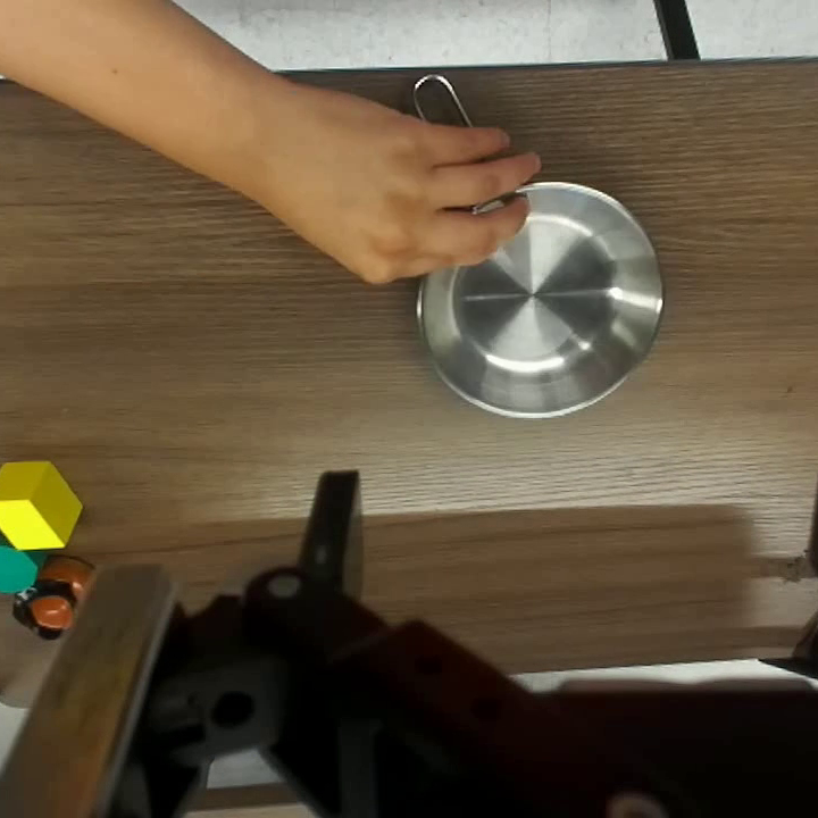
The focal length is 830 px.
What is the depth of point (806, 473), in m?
0.555
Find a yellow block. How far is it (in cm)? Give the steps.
Position in the image: (30, 501)
Opposite edges: (1, 467), (65, 544)
Size in the image = sqrt((65 - 1)^2 + (544 - 467)^2) = 100 px
Physical size: about 6.0 cm
Depth = focal length * physical size / size in the image = 830 * 6.0 / 100 = 49.8 cm
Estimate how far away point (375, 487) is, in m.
0.539
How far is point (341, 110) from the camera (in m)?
0.335
